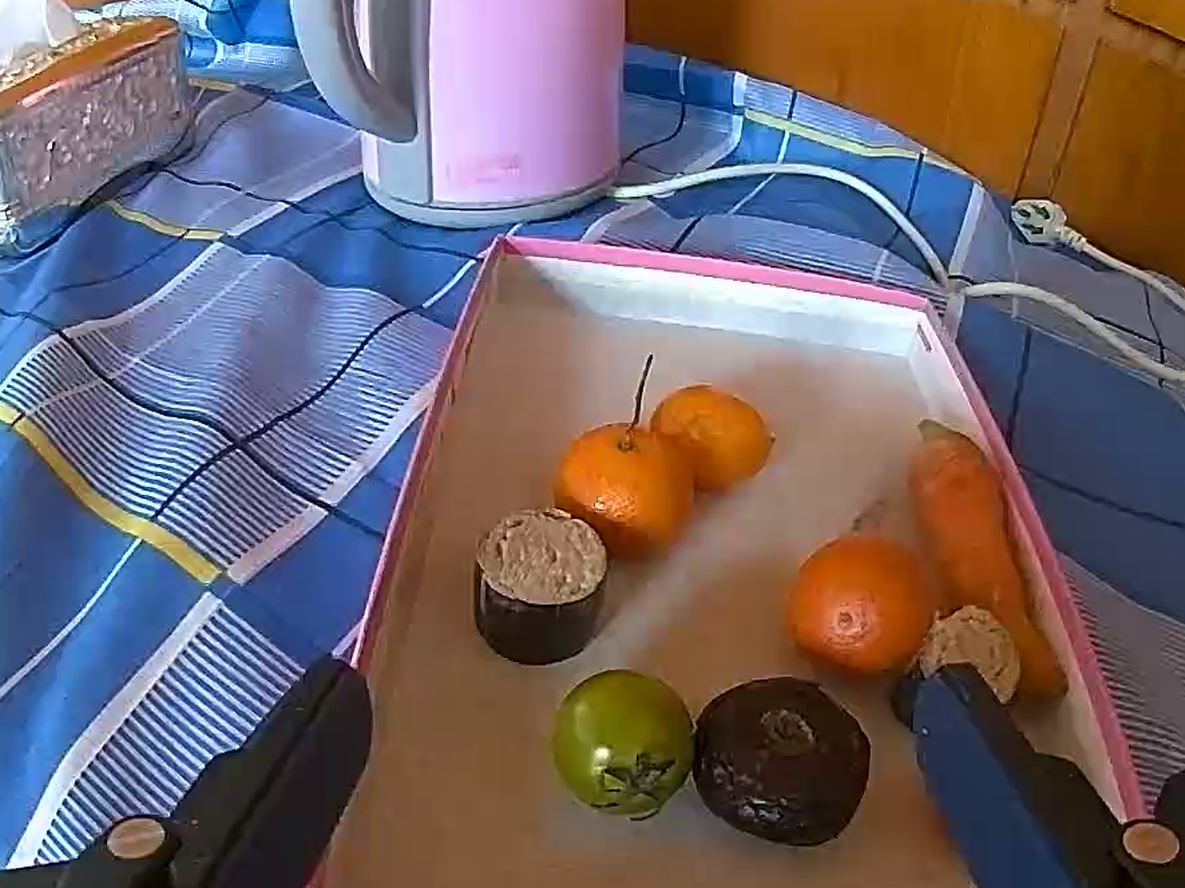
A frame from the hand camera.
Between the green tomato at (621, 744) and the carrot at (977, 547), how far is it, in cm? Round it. 13
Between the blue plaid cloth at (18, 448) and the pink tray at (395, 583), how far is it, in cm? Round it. 17
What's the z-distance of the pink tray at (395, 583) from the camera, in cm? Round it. 20
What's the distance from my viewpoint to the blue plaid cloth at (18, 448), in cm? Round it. 24
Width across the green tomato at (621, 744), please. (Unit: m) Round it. 0.03
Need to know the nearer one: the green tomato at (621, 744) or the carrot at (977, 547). green tomato
